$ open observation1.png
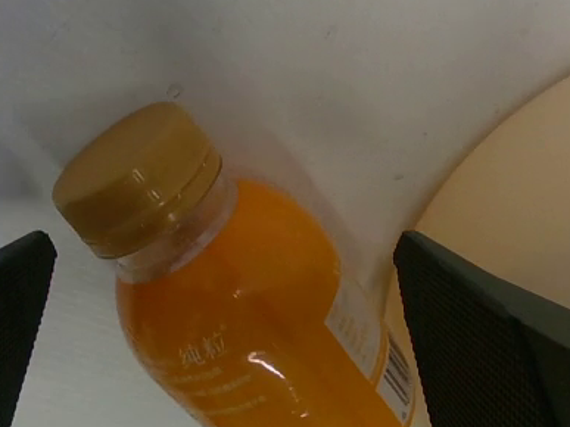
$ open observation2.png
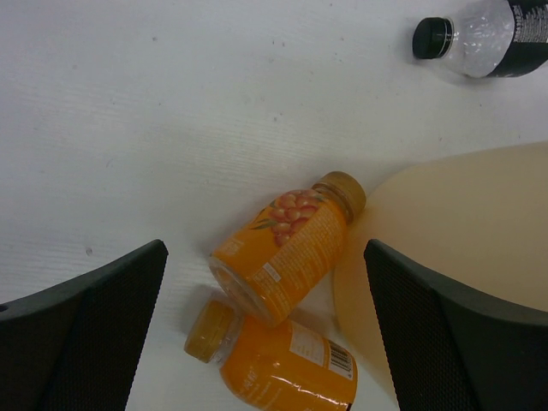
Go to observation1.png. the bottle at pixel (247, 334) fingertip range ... 1.9cm
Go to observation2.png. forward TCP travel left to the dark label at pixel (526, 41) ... 19.0cm
